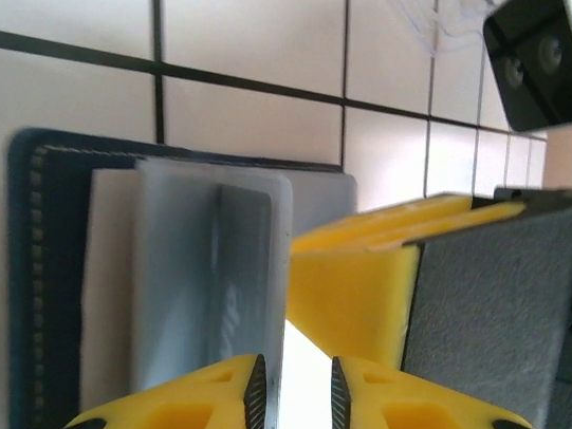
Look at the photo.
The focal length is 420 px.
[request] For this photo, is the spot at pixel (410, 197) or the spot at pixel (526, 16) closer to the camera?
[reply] the spot at pixel (526, 16)
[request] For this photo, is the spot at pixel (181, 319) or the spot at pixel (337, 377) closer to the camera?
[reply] the spot at pixel (337, 377)
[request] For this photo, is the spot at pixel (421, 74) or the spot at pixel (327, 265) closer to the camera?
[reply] the spot at pixel (327, 265)
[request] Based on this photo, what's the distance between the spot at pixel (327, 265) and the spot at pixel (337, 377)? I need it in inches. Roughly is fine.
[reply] 1in
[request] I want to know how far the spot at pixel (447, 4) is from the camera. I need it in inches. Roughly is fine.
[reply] 11in
